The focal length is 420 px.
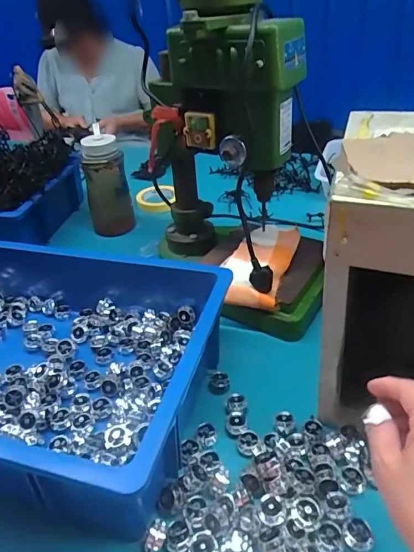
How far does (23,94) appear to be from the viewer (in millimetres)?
1428

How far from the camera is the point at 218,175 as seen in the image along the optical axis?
1.168 m

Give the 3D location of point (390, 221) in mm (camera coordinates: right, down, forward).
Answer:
(149, -45, 336)

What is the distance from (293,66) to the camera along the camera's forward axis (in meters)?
0.518

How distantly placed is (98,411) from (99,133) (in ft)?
1.961

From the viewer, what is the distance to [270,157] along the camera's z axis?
0.567 metres

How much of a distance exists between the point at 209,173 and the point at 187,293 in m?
0.638

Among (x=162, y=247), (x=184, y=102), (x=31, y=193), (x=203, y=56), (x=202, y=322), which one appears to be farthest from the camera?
(x=31, y=193)

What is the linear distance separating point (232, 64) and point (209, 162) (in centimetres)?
61.6

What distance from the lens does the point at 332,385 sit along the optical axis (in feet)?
1.554

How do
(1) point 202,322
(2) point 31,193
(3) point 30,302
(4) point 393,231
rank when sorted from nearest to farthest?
1. (4) point 393,231
2. (1) point 202,322
3. (3) point 30,302
4. (2) point 31,193

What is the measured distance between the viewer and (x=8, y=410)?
1.716 ft

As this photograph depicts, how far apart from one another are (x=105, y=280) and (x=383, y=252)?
440 mm

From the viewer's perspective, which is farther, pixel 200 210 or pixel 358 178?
pixel 200 210

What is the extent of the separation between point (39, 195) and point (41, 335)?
369mm

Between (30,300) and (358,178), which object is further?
(30,300)

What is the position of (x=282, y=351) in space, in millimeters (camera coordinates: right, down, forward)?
(109, 106, 627)

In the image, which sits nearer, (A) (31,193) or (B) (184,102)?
(B) (184,102)

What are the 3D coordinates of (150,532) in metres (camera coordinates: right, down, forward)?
(-0.049, 0.222, 0.398)

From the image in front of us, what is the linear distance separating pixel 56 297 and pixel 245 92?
1.470 feet

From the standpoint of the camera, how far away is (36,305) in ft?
2.324

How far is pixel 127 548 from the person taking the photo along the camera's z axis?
16.24 inches

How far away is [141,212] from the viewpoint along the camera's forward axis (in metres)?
1.014
